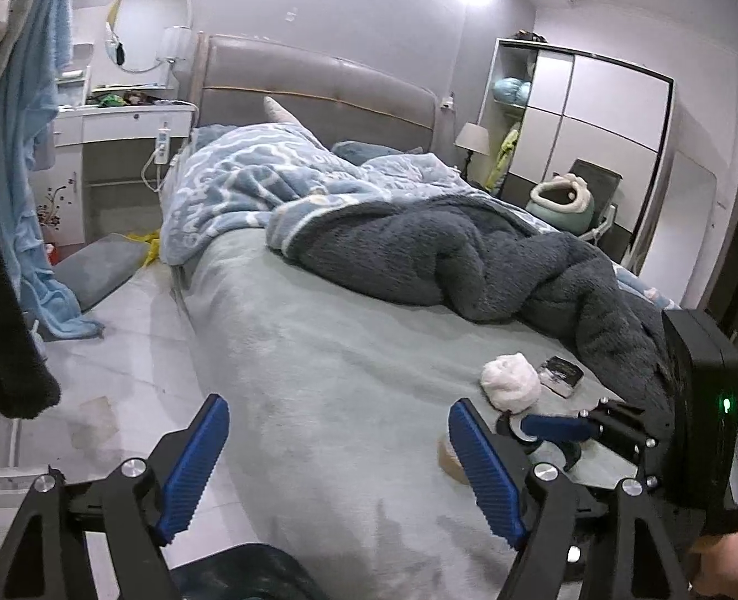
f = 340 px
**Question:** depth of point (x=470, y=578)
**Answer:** Approximately 17 cm.

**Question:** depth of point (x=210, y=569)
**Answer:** Approximately 24 cm.

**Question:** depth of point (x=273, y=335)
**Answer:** Approximately 39 cm.

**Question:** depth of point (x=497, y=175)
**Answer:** Approximately 251 cm.

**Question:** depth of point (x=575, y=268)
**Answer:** Approximately 46 cm.

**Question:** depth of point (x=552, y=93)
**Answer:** Approximately 190 cm.

